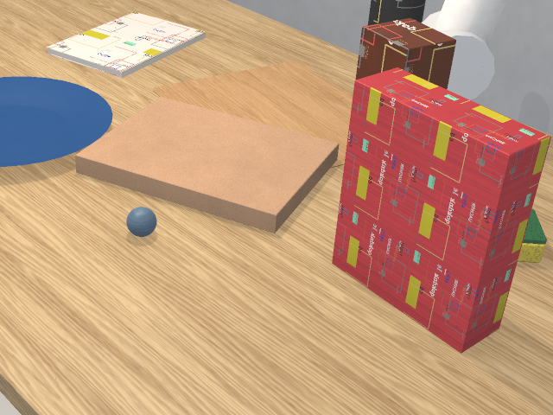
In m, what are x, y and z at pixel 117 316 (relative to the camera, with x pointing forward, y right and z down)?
(0.762, -0.146, 0.100)

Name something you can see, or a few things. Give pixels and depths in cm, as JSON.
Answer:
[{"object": "box", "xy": [435, 203], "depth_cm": 71.6}, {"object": "ball", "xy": [141, 221], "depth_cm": 85.3}]

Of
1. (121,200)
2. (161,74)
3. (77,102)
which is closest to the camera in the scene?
(121,200)

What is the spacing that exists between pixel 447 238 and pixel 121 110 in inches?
22.22

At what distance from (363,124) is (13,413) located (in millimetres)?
1347

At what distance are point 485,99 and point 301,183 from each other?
69.9cm

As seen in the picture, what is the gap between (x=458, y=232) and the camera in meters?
0.71

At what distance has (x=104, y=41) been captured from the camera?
1304 mm

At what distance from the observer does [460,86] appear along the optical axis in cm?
101.5

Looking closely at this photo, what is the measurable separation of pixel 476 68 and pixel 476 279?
38.0 cm

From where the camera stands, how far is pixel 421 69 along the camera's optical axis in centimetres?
88.1

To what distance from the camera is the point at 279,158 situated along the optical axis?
985 millimetres

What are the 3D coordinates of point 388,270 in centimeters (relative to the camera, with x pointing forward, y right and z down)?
(79.0, 10.7, 6.0)

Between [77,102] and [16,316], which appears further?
[77,102]

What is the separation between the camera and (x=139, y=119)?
104.7 cm

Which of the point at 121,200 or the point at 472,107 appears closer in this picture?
the point at 472,107

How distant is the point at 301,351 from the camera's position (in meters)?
0.74

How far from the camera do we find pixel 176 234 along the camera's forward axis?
0.88m
